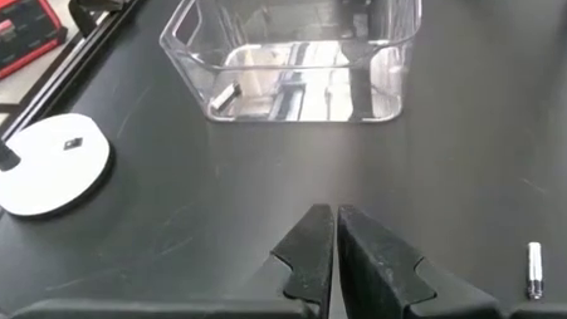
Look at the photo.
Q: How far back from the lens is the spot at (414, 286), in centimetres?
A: 6.3
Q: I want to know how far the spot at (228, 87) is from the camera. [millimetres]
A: 458
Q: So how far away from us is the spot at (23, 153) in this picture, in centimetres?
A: 46.5
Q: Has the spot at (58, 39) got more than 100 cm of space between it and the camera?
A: yes
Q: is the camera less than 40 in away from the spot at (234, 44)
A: yes
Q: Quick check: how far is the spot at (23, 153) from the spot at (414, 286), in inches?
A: 20.1
